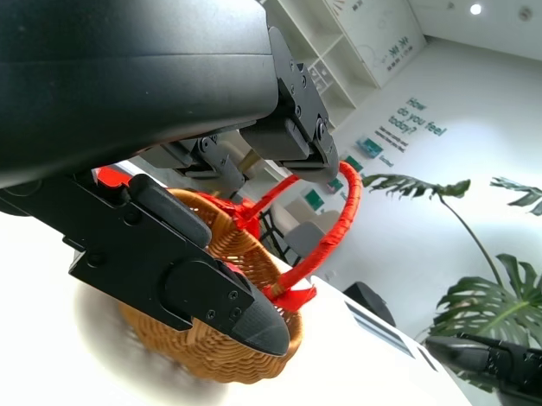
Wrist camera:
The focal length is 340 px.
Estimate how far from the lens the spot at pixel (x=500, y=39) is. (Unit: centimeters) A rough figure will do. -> 291 centimeters
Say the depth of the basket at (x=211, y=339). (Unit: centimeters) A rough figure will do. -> 24 centimeters
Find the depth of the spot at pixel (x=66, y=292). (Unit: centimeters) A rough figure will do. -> 28 centimeters
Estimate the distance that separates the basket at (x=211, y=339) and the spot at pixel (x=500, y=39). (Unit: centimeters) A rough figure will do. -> 368 centimeters
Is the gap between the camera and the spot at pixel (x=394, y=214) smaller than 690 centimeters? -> Yes
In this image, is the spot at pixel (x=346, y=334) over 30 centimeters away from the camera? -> Yes
